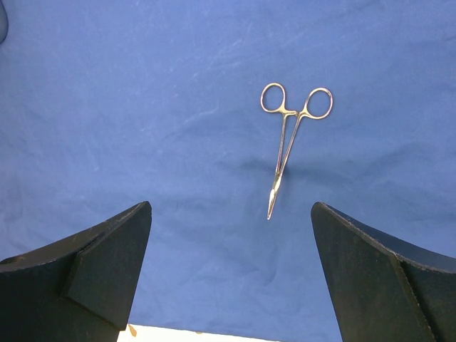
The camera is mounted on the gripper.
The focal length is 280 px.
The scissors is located 14.4 centimeters from the end effector's fingertips.
